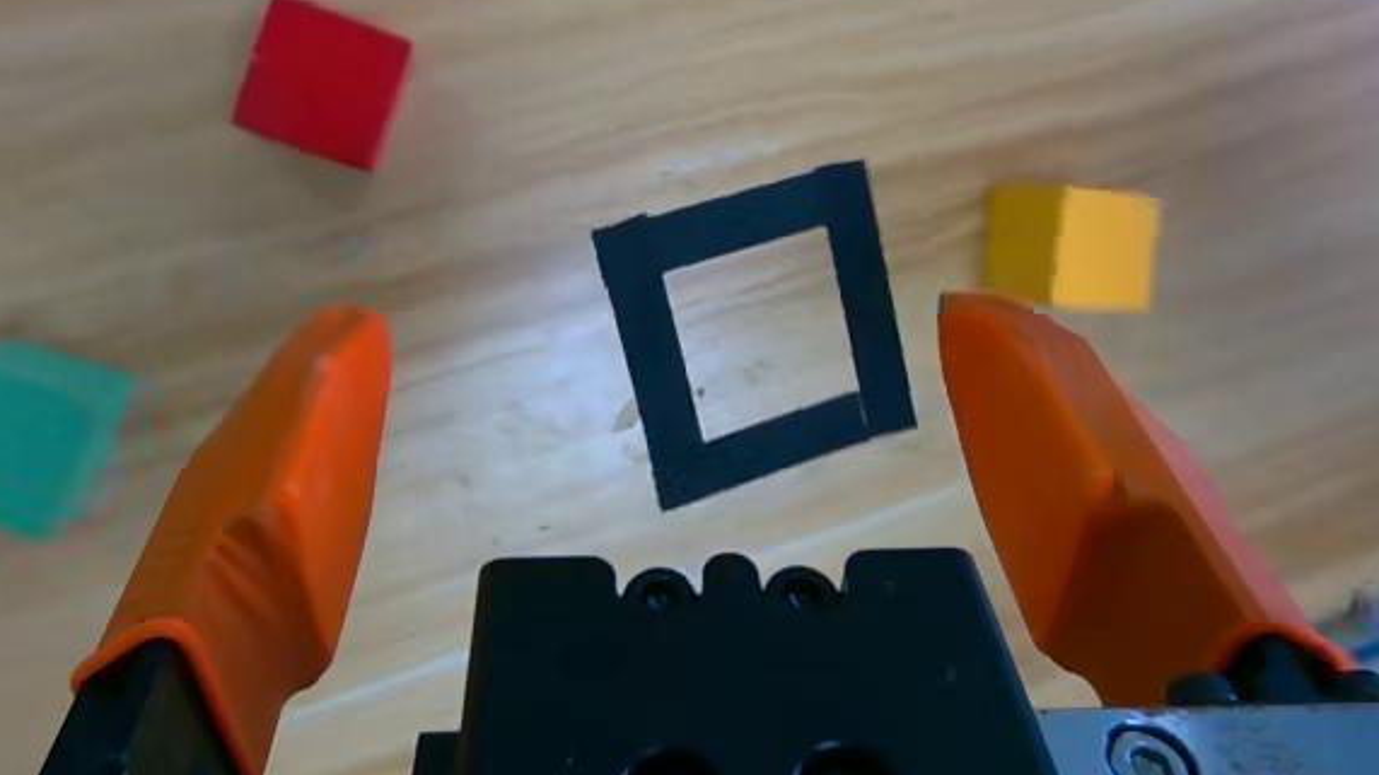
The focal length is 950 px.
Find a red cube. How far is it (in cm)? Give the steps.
Position in the image: (322, 78)
Opposite edges: (251, 56), (397, 108)
Size in the image = sqrt((397 - 251)**2 + (108 - 56)**2) = 155 px
Real size ~ 4.1 cm
Depth = focal length * real size / size in the image = 950 * 4.1 / 155 = 25.1 cm
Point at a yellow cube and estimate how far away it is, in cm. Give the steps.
Position in the image: (1071, 245)
Opposite edges: (1063, 306), (1073, 186)
Size in the image = sqrt((1073 - 1063)**2 + (306 - 186)**2) = 120 px
Real size ~ 4.0 cm
Depth = focal length * real size / size in the image = 950 * 4.0 / 120 = 31.7 cm
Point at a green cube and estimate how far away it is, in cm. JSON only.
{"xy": [18, 438], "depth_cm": 25.6}
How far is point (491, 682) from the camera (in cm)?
7.0
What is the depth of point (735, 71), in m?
0.328
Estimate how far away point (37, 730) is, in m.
0.302
